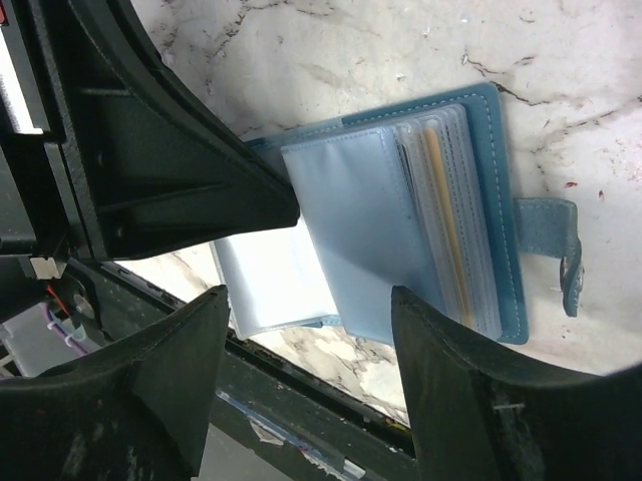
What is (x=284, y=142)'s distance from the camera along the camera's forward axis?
176 mm

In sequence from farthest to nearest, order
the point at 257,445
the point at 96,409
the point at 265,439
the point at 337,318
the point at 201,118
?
1. the point at 257,445
2. the point at 265,439
3. the point at 337,318
4. the point at 201,118
5. the point at 96,409

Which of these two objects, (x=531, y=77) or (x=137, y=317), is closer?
(x=531, y=77)

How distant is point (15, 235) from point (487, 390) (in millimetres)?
143

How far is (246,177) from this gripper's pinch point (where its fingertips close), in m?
0.051

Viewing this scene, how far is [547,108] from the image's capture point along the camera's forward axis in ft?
0.394

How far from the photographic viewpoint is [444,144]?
129 mm

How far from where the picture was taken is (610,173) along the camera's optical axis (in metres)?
0.120

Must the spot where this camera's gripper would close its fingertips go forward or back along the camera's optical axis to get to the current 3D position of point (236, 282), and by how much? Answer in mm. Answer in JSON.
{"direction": "forward", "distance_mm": 66}

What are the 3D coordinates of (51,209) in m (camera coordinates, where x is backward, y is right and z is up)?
(-0.132, -0.093, 0.011)

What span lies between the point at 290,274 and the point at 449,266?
0.089 m

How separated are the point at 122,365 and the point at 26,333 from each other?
27.55 inches

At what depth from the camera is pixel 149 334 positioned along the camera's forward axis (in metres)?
0.097

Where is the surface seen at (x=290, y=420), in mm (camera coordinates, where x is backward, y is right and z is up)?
(-305, -26, -138)

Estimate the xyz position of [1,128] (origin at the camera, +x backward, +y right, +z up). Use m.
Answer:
(-0.113, -0.094, 0.033)

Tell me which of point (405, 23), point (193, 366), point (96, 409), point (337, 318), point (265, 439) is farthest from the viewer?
point (265, 439)

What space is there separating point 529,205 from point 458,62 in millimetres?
54

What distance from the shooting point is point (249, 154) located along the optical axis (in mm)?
169

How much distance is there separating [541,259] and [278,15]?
0.135 meters

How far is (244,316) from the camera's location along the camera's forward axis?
21.9cm

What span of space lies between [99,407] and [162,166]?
97mm

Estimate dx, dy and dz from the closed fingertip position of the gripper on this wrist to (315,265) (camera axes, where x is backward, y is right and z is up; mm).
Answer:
(-49, 1, 9)

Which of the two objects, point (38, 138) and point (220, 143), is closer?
point (38, 138)

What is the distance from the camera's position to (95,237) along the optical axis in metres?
0.137

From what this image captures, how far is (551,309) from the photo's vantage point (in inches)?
5.92

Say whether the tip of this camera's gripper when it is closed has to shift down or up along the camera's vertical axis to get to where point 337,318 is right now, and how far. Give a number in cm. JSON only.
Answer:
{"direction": "down", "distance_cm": 2.0}

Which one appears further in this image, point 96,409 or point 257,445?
point 257,445
